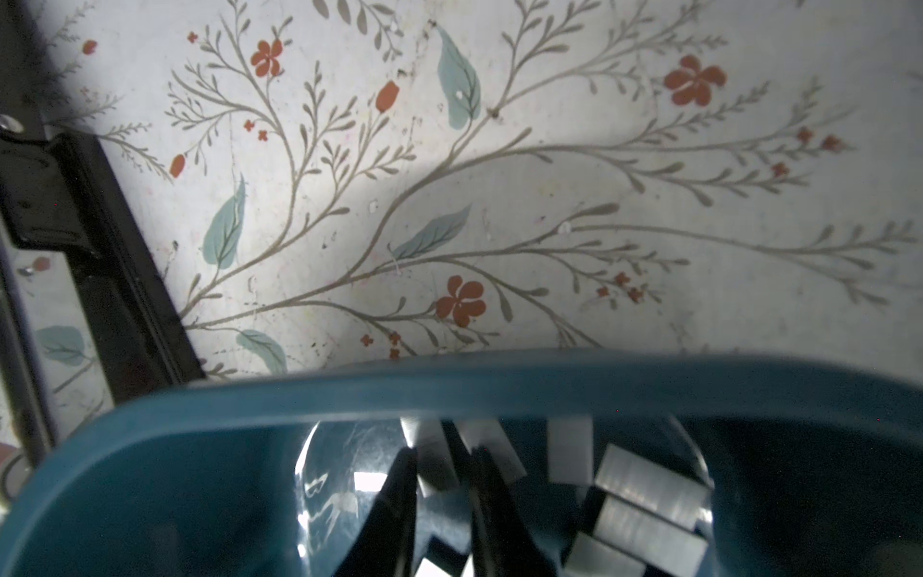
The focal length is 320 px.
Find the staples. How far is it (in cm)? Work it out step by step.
Position in the image: (644, 499)
Edge pixels: (601, 462), (707, 513)
Span in the image = sqrt((707 - 601)**2 + (513 - 462)**2) = 118 px
Real span ~ 3.1 cm
Depth = focal length * real span / span in the image = 320 * 3.1 / 118 = 8.4 cm
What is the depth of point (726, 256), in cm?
9.1
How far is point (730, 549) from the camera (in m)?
0.089
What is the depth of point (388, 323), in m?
0.110
